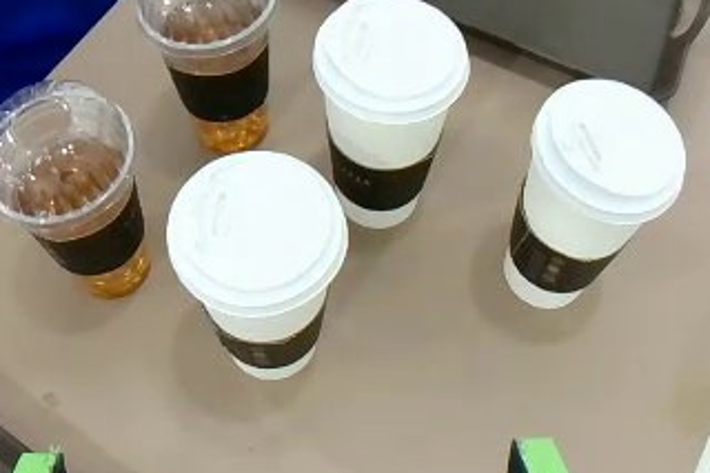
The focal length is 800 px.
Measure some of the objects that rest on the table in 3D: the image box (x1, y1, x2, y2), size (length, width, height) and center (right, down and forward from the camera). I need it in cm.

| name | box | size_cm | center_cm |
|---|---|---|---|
| white paper coffee cup | [166, 151, 348, 380] | [8.6, 8.0, 17.0] | [-5.3, 3.3, 46.6] |
| white paper coffee cup | [504, 80, 686, 309] | [8.5, 7.8, 16.9] | [14.0, -1.2, 49.8] |

